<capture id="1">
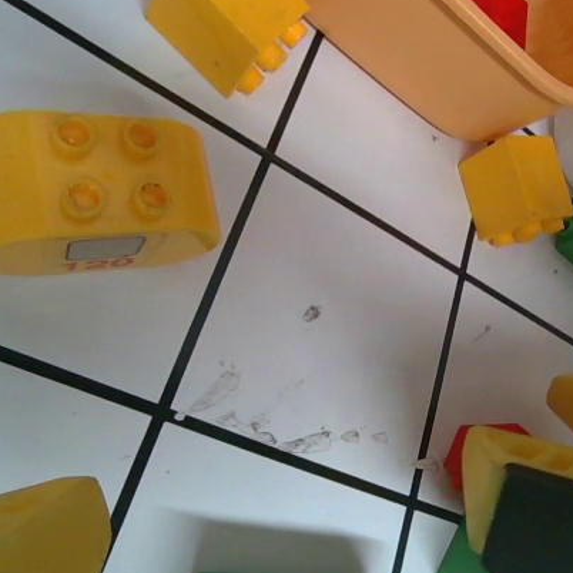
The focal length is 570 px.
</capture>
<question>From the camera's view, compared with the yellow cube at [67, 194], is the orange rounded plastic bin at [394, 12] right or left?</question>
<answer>right</answer>
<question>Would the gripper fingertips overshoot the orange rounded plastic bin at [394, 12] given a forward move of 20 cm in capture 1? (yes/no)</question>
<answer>yes</answer>
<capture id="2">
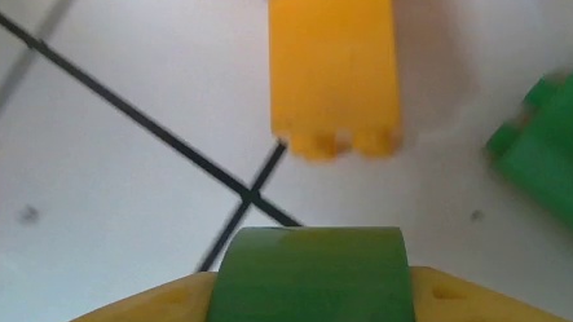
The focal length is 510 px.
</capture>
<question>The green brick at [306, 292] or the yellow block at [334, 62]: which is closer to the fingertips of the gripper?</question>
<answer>green brick</answer>
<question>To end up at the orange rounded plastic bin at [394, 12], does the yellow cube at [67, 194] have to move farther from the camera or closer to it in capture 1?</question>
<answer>farther</answer>
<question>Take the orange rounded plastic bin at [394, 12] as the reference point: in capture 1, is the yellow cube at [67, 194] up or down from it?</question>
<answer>down</answer>
